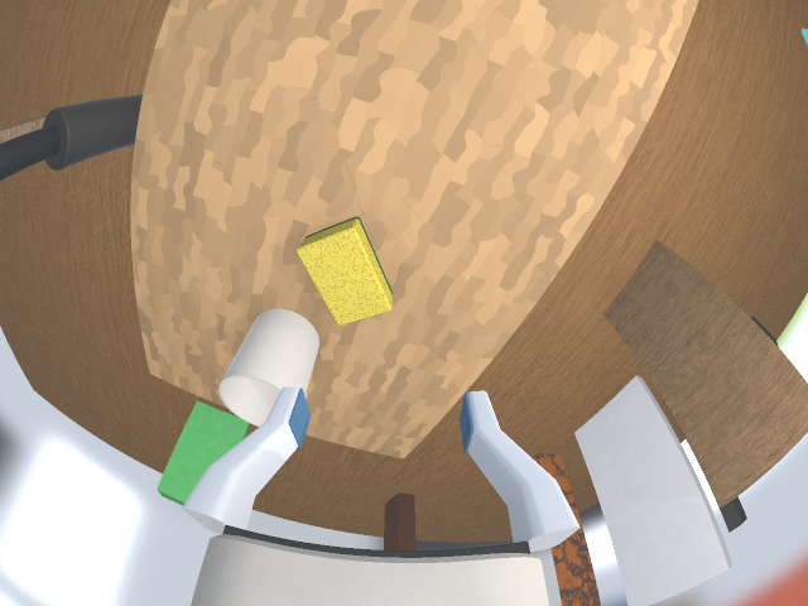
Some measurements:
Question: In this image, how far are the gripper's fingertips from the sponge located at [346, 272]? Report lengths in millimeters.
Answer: 186

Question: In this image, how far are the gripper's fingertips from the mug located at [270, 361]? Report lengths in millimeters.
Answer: 204

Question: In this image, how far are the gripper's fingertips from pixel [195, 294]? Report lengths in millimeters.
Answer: 344

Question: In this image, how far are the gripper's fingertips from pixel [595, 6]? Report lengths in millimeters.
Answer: 381

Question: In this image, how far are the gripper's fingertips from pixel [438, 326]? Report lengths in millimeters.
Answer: 251

